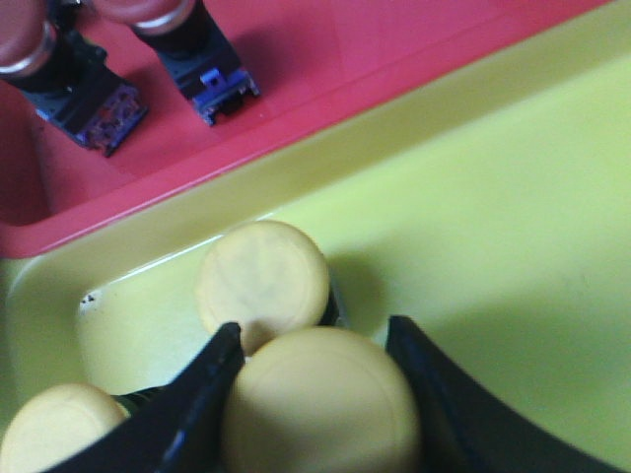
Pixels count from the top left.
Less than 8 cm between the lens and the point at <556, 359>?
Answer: no
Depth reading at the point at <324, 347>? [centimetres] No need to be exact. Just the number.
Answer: 9
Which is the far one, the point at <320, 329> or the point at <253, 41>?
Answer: point at <253, 41>
